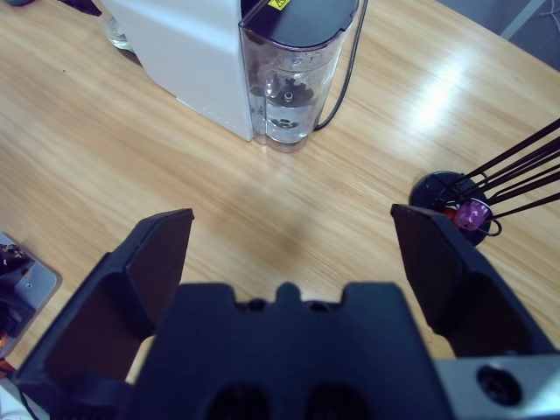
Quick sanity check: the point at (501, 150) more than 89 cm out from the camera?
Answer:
Nope
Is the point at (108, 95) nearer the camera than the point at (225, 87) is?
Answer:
Nope
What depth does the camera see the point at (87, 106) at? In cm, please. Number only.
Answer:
36.2
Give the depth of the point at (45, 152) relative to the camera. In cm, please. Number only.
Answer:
34.1
